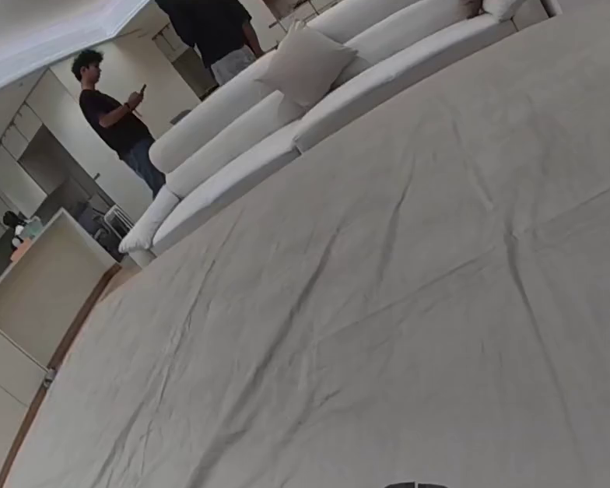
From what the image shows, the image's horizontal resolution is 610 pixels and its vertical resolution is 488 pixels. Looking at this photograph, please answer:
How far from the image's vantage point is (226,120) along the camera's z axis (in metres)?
2.80

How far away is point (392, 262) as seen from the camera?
520mm

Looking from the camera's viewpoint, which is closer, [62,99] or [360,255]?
[360,255]

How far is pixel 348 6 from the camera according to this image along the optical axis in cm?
233.6

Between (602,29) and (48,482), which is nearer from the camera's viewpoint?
(602,29)

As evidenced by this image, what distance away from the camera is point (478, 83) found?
81.1 cm

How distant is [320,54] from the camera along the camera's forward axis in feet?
7.64

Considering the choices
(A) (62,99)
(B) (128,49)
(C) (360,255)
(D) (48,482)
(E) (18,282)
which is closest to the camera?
(C) (360,255)

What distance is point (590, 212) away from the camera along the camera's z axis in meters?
0.37

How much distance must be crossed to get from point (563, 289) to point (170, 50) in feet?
26.68

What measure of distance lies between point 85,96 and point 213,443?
10.624 feet

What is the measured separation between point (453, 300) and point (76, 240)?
511.8 cm

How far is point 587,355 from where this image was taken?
10.63 inches

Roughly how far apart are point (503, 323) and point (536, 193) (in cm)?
17.7

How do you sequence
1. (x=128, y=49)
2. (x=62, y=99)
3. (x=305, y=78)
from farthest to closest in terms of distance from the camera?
1. (x=128, y=49)
2. (x=62, y=99)
3. (x=305, y=78)

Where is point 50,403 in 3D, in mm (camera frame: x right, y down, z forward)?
(-830, 457, 1219)

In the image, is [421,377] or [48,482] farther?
[48,482]

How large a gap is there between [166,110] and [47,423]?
6050 mm

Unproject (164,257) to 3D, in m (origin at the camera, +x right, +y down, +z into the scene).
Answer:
(-0.460, 0.034, 1.421)

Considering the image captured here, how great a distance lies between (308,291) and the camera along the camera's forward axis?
597 mm

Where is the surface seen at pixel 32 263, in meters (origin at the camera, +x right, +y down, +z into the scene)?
(-2.828, 0.106, 4.107)

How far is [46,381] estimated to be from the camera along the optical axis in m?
3.46

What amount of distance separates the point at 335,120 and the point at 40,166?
5.38 m
